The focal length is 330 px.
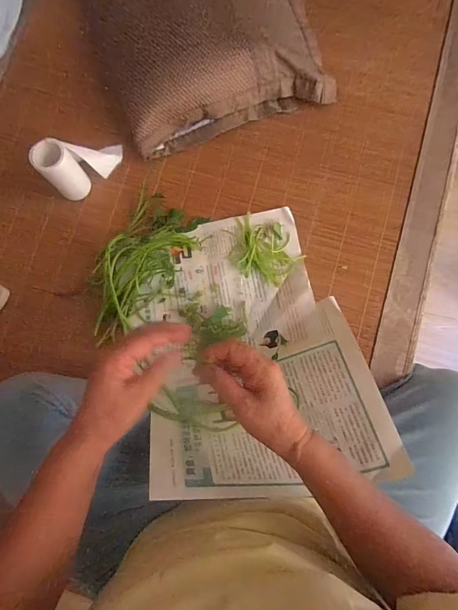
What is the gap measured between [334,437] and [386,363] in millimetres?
173

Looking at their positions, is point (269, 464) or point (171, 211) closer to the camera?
point (269, 464)

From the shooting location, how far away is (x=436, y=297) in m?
1.16

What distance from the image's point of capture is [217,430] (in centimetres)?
46.5

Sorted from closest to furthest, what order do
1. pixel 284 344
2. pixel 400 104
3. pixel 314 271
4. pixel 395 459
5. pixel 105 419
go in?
pixel 105 419, pixel 395 459, pixel 284 344, pixel 314 271, pixel 400 104

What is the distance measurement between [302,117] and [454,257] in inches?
32.20

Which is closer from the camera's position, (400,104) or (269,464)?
(269,464)

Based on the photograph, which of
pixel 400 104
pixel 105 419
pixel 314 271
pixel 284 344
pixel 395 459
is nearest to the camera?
pixel 105 419

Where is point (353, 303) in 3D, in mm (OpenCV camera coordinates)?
(214, 0, 568)

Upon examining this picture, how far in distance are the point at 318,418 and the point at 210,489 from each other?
17.8 cm

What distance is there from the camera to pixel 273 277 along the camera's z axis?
1.900 ft

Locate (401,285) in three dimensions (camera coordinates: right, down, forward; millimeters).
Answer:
(299, -32, 574)

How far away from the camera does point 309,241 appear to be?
0.59 meters

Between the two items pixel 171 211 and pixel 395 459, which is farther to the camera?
pixel 171 211

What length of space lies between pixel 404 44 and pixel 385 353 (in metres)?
0.62

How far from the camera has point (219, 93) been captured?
625mm

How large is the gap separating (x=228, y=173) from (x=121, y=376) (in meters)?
0.47

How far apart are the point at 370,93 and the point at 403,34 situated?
158 millimetres

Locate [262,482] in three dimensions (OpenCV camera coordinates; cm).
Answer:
(4.0, 22.2, 39.6)

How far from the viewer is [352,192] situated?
604mm

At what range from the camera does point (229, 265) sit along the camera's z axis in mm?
591

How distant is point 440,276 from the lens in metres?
1.16

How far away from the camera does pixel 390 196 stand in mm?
606
